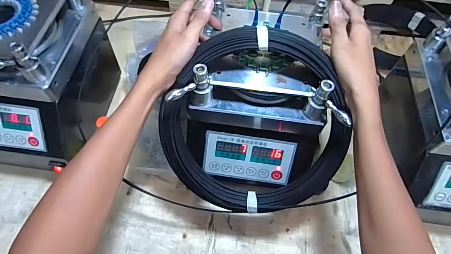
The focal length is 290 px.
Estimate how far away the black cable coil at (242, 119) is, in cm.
44.8
